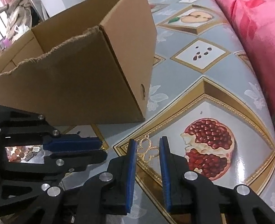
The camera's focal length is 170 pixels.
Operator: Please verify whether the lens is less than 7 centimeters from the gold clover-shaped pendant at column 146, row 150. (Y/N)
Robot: N
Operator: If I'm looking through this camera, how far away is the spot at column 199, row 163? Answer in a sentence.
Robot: Seen from the camera, the spot at column 199, row 163 lies at a depth of 13.7 centimeters.
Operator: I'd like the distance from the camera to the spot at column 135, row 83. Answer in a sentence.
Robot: The camera sees the spot at column 135, row 83 at a depth of 16.8 centimeters.
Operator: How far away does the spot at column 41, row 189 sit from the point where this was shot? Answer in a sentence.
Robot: The distance from the camera to the spot at column 41, row 189 is 10.5 centimeters.
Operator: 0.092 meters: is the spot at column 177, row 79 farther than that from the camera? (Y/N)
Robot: Y
